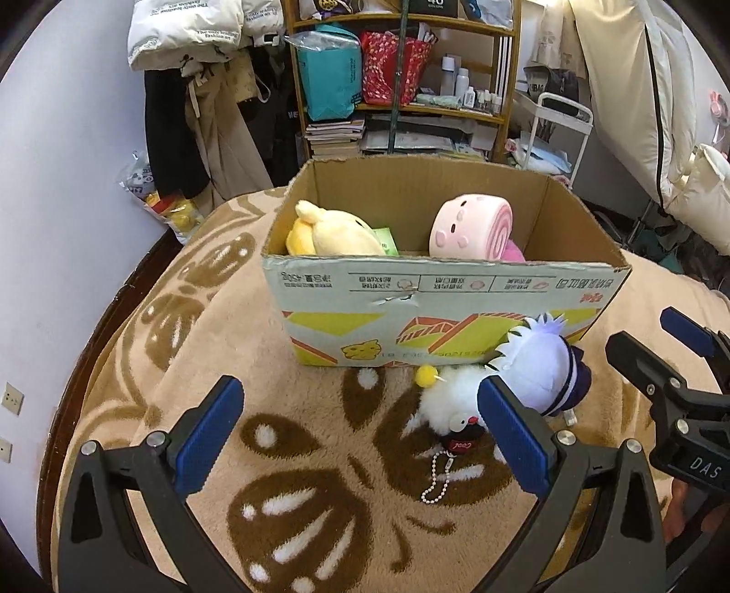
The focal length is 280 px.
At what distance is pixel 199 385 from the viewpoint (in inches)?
8.25

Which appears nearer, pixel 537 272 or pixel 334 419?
pixel 537 272

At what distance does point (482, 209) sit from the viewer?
201 millimetres

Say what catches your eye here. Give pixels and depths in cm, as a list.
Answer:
- pink swirl roll plush [470, 228]: 20.1 cm
- open cardboard box [438, 292]: 14.5 cm
- fluffy white keychain toy [452, 406]: 16.0 cm
- patterned beige blanket [283, 456]: 17.4 cm
- yellow bear plush [338, 233]: 13.5 cm

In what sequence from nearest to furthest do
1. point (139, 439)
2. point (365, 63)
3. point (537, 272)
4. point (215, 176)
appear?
point (537, 272), point (139, 439), point (365, 63), point (215, 176)

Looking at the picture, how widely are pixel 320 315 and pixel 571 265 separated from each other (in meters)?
0.150

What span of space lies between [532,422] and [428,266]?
0.274 feet

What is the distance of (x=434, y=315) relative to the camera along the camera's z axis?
0.527 ft

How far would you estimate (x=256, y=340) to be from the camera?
23.3 cm

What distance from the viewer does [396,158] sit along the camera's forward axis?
0.741ft

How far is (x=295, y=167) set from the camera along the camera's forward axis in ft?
3.185

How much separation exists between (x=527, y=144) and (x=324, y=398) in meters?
0.905

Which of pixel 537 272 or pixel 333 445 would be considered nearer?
pixel 537 272

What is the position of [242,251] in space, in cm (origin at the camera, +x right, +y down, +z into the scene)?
(-14.7, -5.7, 32.4)

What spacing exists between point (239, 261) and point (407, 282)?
24.1 centimetres

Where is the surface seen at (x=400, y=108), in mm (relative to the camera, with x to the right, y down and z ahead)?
(125, -588, 731)

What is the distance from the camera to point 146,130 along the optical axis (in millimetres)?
575

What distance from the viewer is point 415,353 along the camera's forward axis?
0.639 ft
